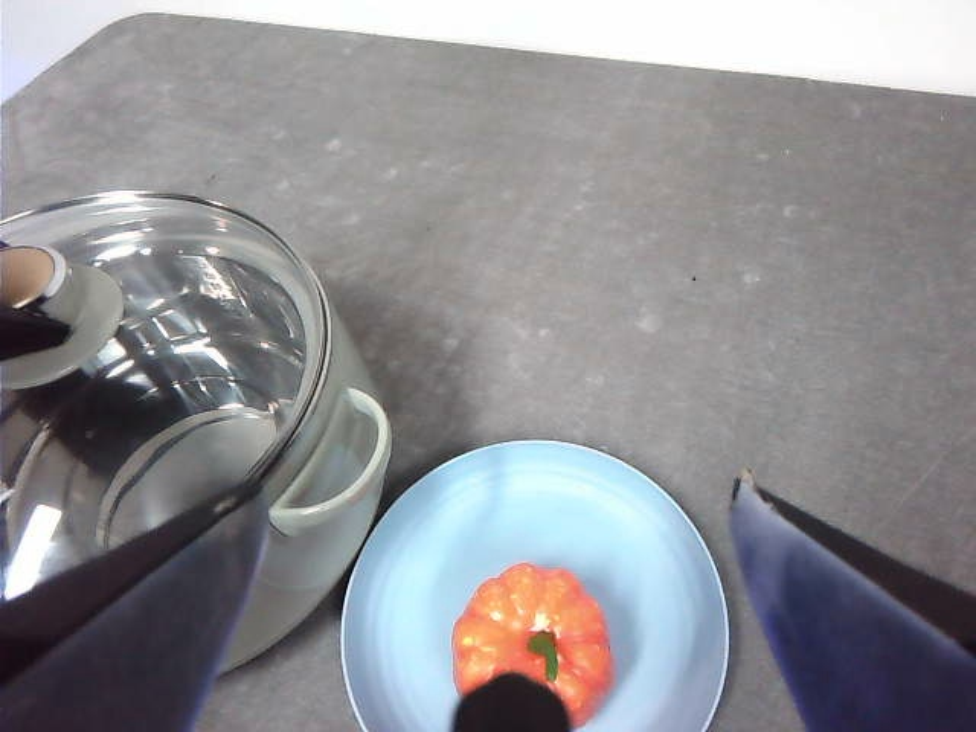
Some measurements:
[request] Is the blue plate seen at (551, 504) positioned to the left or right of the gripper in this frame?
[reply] Right.
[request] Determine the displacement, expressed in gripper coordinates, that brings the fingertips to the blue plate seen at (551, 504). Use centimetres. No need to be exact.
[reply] 3 cm to the right / 16 cm down / 24 cm forward.
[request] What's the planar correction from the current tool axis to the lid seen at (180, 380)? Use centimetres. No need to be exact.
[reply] 21 cm to the left / 10 cm down.
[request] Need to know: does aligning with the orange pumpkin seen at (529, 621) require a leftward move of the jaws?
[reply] No.
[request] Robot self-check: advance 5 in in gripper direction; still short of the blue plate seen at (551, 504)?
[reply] Yes.
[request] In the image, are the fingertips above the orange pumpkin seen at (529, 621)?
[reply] Yes.
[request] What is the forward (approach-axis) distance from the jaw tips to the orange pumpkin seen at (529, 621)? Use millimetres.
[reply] 142 mm.
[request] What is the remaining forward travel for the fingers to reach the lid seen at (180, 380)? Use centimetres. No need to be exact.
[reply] 30 cm.
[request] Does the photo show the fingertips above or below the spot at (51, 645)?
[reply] Above.
